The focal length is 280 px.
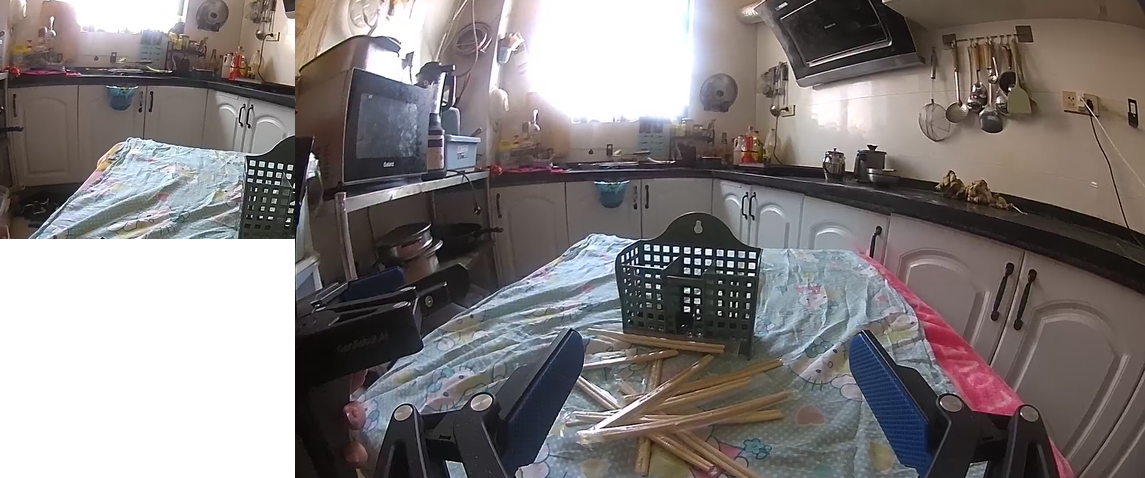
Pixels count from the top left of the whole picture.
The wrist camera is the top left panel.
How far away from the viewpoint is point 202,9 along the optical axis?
88.36 inches

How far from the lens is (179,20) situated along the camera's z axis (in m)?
2.258

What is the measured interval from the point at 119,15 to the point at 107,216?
2.001 meters

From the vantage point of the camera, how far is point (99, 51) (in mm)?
2124

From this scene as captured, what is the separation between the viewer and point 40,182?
1.606 metres

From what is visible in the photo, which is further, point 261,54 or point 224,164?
point 261,54

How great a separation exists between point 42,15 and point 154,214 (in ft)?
6.322

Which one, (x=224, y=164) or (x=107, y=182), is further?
(x=224, y=164)

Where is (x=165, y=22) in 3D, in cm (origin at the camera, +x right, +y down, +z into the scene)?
(11.8, -82.2, 225.2)

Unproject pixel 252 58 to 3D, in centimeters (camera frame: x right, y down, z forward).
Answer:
(79.6, -50.3, 205.7)

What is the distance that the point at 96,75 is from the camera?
1648mm

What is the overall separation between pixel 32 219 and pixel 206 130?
1.228 m

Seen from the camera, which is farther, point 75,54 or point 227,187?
point 75,54

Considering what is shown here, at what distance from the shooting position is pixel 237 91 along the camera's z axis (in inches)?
57.40

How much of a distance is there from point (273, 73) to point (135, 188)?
1.797 m

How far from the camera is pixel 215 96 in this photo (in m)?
1.729

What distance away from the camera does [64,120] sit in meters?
1.583
